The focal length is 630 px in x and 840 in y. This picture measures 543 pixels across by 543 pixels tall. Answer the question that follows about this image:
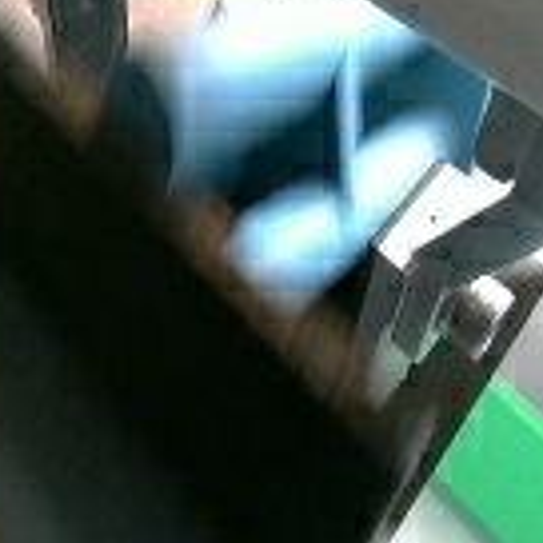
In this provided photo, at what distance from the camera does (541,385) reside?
573 mm

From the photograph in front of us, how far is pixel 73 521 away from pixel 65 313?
0.137 ft

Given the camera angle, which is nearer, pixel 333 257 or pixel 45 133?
pixel 45 133

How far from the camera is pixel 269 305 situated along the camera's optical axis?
0.09m

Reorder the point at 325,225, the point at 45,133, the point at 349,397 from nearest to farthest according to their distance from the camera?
the point at 349,397 < the point at 45,133 < the point at 325,225

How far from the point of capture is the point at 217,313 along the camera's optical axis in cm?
9.4

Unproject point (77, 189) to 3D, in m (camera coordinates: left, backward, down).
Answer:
(0.033, -0.106, -0.011)

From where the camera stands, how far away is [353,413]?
8.5 cm

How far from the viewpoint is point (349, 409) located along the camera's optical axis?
3.34 inches

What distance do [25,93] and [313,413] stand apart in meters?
0.06

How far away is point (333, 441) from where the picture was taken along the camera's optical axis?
3.47 inches

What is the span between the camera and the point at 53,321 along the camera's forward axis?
0.13 meters

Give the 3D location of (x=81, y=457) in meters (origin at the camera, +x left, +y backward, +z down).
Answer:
(0.033, -0.104, 0.024)

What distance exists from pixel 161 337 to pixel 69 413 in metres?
0.02

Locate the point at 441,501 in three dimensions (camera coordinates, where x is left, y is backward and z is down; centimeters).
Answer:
(-8.3, -31.4, 8.5)

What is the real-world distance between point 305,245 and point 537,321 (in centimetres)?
51.0

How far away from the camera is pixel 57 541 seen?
0.08 metres

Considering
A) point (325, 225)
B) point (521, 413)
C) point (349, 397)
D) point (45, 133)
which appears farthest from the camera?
point (521, 413)

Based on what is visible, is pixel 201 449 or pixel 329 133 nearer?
pixel 201 449

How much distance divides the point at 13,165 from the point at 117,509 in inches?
2.11

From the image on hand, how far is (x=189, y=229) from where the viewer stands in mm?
94

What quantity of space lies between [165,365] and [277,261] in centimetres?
2.9

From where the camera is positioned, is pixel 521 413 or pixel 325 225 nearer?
pixel 325 225
